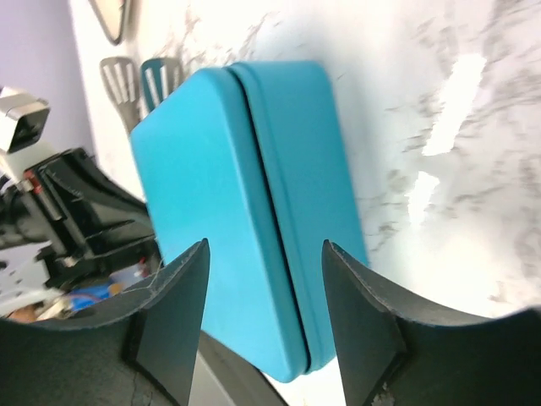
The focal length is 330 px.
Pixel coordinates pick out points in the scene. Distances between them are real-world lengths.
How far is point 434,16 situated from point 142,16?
33.3 centimetres

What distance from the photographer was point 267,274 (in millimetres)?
170

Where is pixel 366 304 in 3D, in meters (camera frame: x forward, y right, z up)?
(0.082, 0.024, -0.025)

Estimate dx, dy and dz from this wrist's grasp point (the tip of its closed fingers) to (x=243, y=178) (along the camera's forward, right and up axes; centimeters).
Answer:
(1.5, -1.1, 3.3)

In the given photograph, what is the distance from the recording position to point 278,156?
16.4 centimetres

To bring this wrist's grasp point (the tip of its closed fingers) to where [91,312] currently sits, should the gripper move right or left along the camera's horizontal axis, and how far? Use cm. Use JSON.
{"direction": "left", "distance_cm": 3.8}

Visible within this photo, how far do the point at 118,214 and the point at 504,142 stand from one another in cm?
30.2

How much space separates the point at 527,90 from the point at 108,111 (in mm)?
582

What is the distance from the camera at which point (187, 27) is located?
11.83 inches

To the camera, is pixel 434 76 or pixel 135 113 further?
pixel 135 113

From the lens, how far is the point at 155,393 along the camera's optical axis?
79 millimetres

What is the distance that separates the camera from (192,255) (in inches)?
4.84

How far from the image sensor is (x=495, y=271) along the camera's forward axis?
153 millimetres

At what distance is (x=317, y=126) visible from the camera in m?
0.18

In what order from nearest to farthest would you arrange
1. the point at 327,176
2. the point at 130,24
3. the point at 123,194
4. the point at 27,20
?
the point at 327,176 < the point at 123,194 < the point at 130,24 < the point at 27,20

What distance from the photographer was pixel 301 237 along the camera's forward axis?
0.579 feet

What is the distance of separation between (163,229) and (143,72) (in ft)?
0.48

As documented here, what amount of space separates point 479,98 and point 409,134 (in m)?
0.04

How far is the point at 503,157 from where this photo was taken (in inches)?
5.44

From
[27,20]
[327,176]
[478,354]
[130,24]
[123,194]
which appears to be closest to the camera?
[478,354]

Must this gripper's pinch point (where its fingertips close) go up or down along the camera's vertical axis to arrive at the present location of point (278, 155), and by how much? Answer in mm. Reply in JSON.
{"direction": "up", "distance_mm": 45}

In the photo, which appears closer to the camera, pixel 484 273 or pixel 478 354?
pixel 478 354

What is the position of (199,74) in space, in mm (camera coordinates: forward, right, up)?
(171, -36, 67)

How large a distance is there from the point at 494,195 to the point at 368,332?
0.10 m

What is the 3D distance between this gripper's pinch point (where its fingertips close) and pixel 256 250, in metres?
0.02

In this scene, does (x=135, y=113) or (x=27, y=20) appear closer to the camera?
(x=135, y=113)

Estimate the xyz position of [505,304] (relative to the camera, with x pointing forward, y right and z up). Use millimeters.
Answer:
(153, 111, -47)
